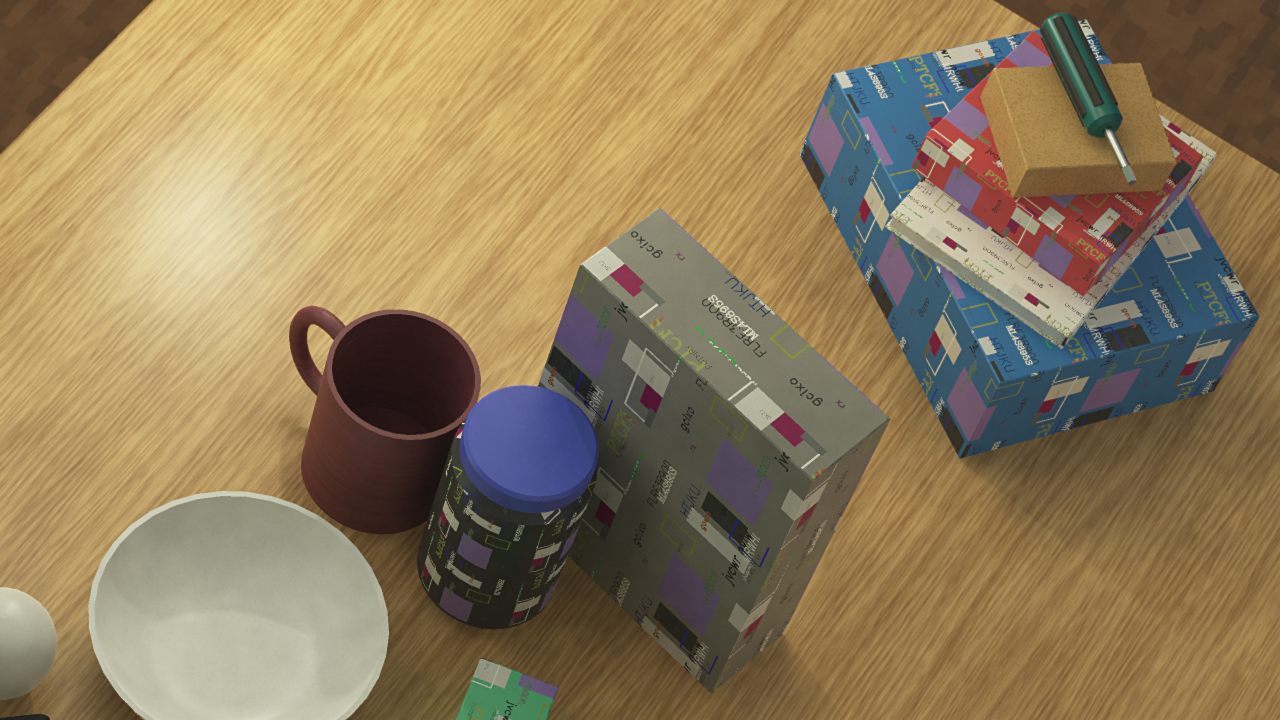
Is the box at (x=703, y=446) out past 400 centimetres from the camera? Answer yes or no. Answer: No
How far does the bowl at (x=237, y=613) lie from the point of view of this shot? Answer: It's roughly 191 centimetres from the lens.
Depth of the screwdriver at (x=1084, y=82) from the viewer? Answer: That's 202 centimetres.
